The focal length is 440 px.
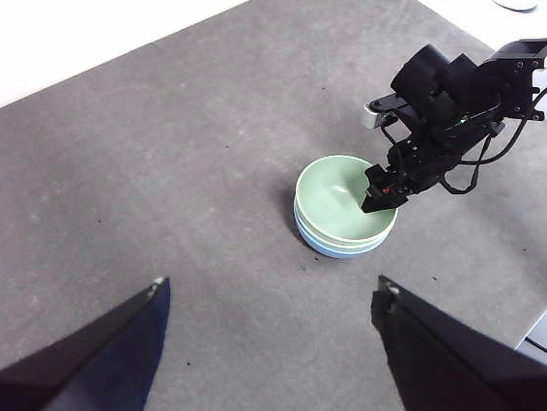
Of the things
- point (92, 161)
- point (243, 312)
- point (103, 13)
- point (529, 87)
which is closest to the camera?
point (529, 87)

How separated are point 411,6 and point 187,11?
1.645 ft

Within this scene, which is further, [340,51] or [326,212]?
[340,51]

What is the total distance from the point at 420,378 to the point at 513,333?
0.575 metres

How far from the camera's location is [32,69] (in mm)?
718

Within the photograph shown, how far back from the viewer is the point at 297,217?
1.970 feet

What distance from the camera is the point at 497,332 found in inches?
22.96

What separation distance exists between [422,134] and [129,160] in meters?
0.438

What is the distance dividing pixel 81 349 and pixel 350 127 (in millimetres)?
724

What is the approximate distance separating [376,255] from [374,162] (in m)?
0.176

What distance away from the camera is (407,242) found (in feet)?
2.120

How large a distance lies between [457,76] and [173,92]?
1.631ft

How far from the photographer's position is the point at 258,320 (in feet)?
1.839

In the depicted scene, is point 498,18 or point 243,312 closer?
point 243,312

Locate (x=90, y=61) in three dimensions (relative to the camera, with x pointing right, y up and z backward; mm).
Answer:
(-326, 257, -784)

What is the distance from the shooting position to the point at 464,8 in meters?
1.075

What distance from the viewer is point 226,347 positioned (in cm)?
54.0

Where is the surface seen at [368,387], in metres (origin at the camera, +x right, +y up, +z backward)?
(0.114, -0.218, -0.529)

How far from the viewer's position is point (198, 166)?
0.694 metres

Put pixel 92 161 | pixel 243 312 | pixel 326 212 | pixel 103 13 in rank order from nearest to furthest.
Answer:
pixel 243 312, pixel 326 212, pixel 92 161, pixel 103 13

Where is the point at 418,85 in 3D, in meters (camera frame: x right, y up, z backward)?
(0.155, 0.128, -0.469)

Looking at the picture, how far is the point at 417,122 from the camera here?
0.489 m

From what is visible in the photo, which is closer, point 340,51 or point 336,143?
point 336,143
